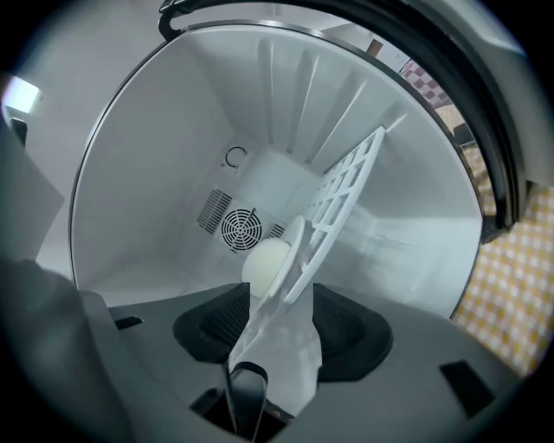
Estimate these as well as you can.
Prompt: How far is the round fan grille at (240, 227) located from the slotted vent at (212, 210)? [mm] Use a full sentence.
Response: The slotted vent lies at a distance from the round fan grille of about 71 mm.

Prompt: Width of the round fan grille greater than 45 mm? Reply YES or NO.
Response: YES

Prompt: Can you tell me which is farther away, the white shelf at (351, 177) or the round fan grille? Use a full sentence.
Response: Between the white shelf and the round fan grille, the one lying at greater depth is the round fan grille.

